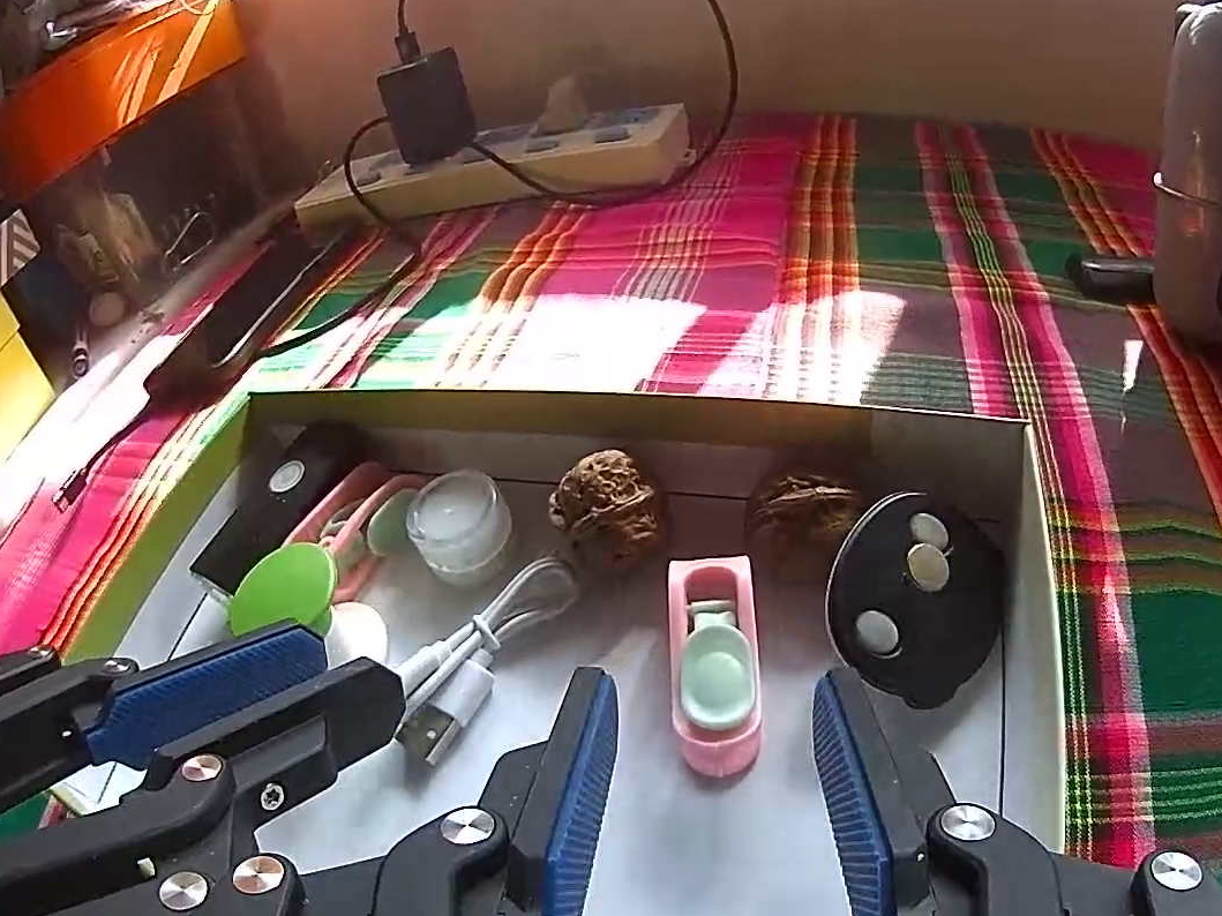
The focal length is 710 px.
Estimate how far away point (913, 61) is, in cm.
37.2
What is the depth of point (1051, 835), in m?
0.094
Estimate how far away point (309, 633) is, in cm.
13.7
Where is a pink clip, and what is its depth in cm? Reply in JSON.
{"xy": [716, 683], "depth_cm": 13.5}
